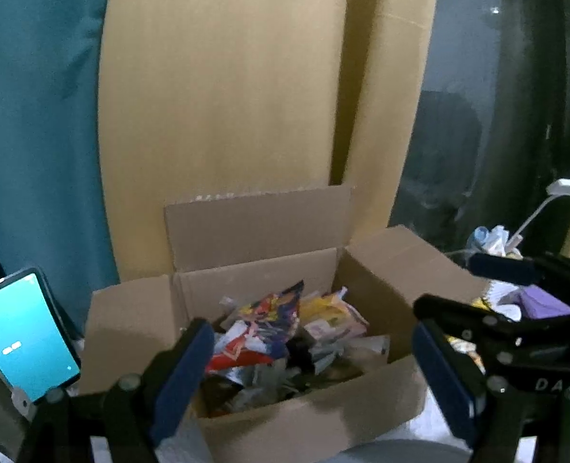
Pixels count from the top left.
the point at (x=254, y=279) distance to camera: 43.7 cm.
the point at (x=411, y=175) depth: 67.0 cm.
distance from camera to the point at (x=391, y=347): 36.8 cm.
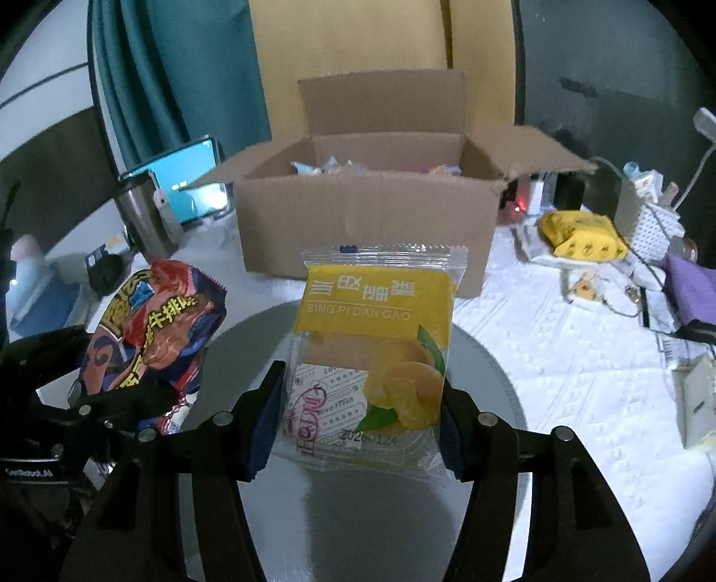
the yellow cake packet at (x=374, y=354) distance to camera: 9.9 cm.
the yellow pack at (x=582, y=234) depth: 24.9 cm.
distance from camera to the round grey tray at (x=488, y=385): 19.9 cm.
